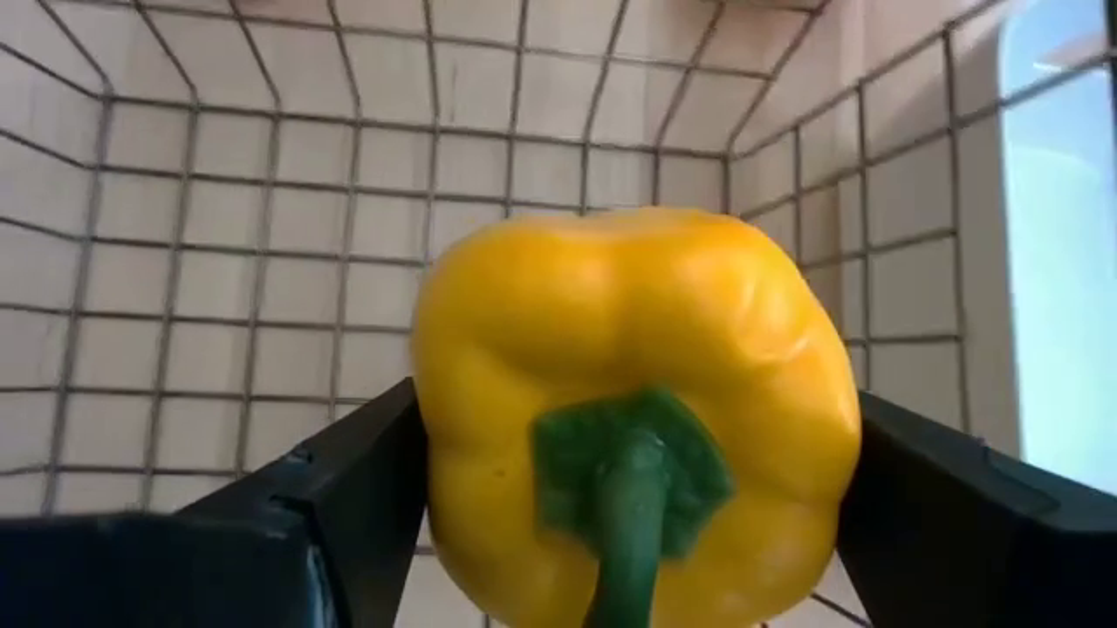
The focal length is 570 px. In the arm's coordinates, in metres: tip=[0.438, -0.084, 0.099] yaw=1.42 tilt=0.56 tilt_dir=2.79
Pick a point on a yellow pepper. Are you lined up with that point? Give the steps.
Yellow pepper: pixel (636, 428)
Spot straight below the gripper: (614, 412)
Error right in the picture ≈ -0.003 m
Error up in the picture ≈ -0.003 m
Picture right, in the arm's axes = (cos(yaw), sin(yaw)) = (cos(1.42), sin(1.42)) = (0.150, 0.989)
Picture up, in the arm's axes = (-sin(yaw), cos(yaw)) = (-0.989, 0.150)
Move = error right × picture right + error up × picture up = -0.003 × (0.150, 0.989) + (-0.003) × (-0.989, 0.150) = (0.003, -0.003) m
New position = tip + move = (0.438, -0.084) + (0.003, -0.003) = (0.441, -0.087) m
Length of the move = √(0.003² + (-0.003)²) = 0.004 m
Lined up (within 0.02 m)? 0.004 < 0.02, so yes
